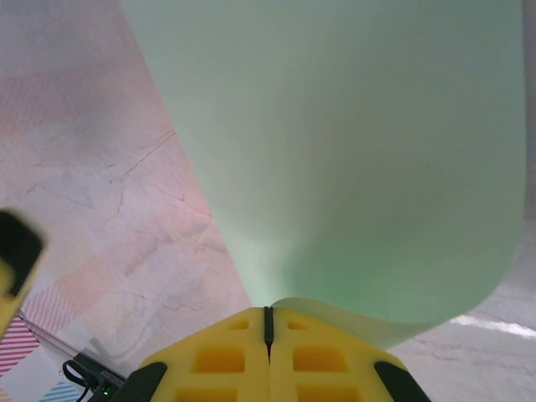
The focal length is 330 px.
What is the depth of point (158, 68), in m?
0.108
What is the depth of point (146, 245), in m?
0.176
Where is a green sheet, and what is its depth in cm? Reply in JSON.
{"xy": [350, 130], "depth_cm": 8.3}
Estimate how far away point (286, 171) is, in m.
0.100
